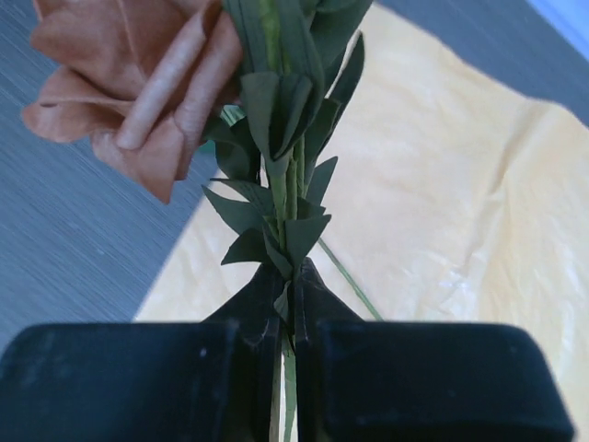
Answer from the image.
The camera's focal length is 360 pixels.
[request] How far apart, point to point, are the spot at pixel (459,189) and the spot at pixel (544,110)? Give it in cm. Return JSON.
[reply] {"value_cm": 14.5}
[request] Work out whether the spot at pixel (94,162) or the spot at pixel (459,189) is the more distant one. Return JSON.
[reply] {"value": "spot at pixel (459,189)"}
[request] At what distance from the camera does the spot at pixel (544,110) appear? Give it in cm. Return JSON.
[reply] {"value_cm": 40.6}
